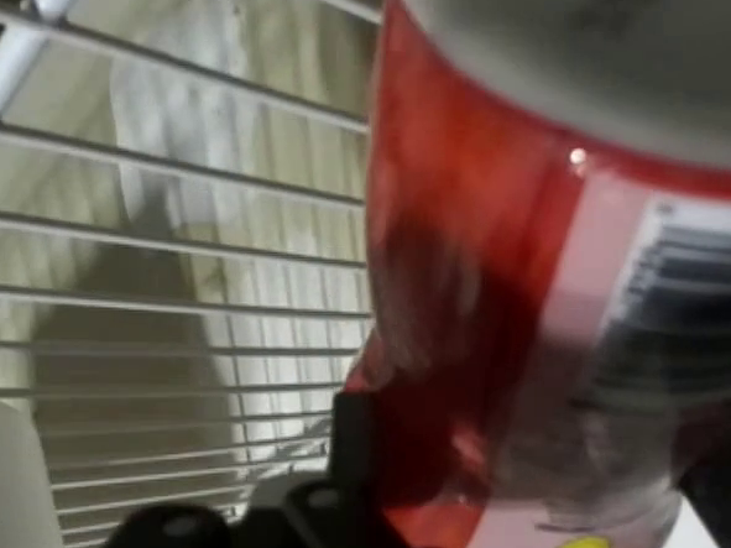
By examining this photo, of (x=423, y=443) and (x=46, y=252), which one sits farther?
(x=46, y=252)

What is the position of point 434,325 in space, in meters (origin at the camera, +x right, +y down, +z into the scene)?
(0.009, 0.007, 0.118)

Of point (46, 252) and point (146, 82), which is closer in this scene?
point (146, 82)

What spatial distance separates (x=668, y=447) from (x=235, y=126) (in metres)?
0.488

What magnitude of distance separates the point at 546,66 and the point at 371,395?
0.074 m

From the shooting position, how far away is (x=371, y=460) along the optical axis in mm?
136

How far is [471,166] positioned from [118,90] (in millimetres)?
626

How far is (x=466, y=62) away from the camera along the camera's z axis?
9.6 centimetres

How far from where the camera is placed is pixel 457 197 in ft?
0.339

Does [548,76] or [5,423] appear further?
[5,423]

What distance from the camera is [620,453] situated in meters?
0.124

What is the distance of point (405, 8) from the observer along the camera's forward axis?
0.335 ft

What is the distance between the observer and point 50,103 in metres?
0.746

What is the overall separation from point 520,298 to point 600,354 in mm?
12

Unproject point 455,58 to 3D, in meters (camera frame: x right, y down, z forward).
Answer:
(0.009, -0.022, 0.096)

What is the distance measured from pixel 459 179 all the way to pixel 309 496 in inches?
1.93

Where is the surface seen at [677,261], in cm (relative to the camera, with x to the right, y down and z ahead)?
(3.3, -0.1, 9.6)

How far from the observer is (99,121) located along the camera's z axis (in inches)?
27.68

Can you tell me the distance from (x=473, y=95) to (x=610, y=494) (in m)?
0.068

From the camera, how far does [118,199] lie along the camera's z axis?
0.670 meters

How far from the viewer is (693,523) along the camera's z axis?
0.357 meters

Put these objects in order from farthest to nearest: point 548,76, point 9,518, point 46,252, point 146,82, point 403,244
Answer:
point 46,252 > point 146,82 > point 9,518 > point 403,244 > point 548,76

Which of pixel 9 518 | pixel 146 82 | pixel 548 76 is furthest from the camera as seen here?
pixel 146 82
